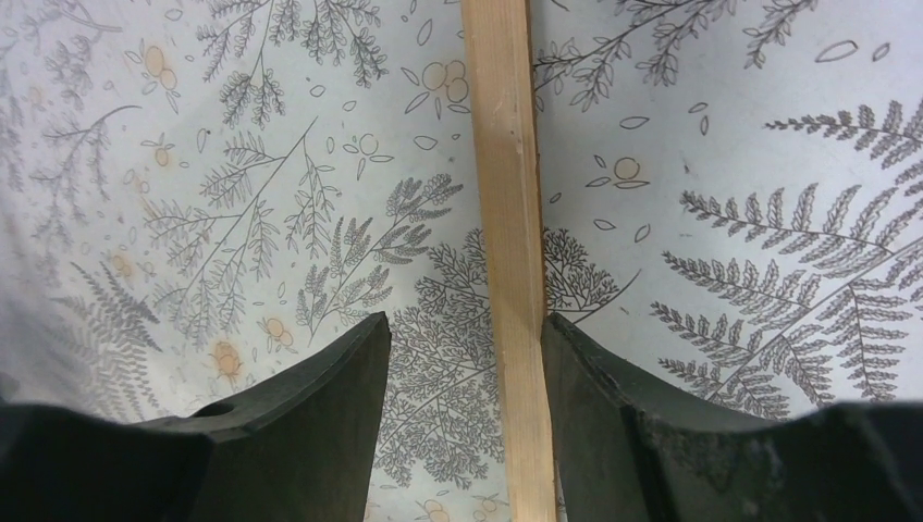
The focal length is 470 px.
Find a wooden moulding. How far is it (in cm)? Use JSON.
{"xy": [497, 38], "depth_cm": 14.0}
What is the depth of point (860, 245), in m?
0.131
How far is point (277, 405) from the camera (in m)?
0.076
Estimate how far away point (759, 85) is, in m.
0.129
